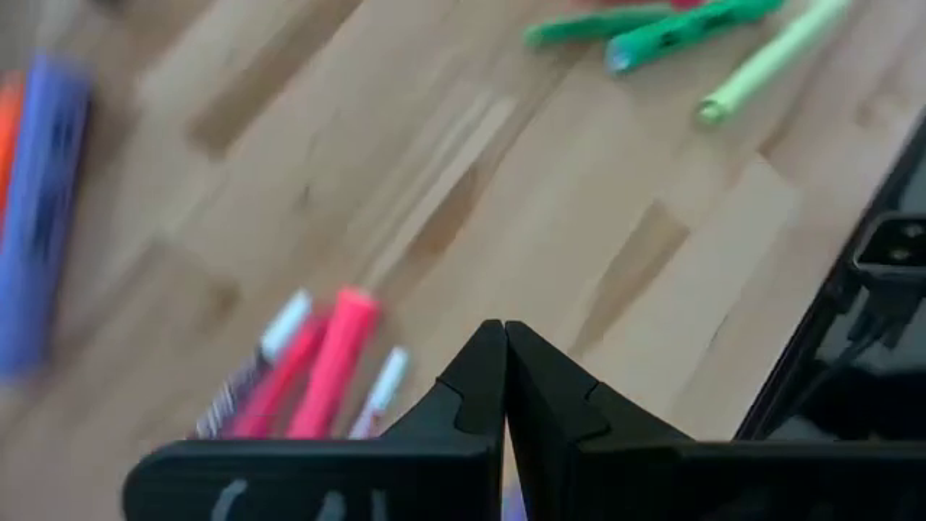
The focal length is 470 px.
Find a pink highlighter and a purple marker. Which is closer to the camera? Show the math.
Pink highlighter: at (352, 324), depth ~ 21.6 cm
Purple marker: at (36, 225), depth ~ 17.9 cm
Comparison: 17.9 < 21.6
Answer: purple marker
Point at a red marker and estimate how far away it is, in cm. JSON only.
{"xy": [252, 426], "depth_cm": 20.4}
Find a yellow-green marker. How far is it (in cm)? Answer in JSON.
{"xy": [808, 29], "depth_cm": 27.4}
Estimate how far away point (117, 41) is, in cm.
19.2
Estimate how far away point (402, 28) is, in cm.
22.5
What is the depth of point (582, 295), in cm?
25.4
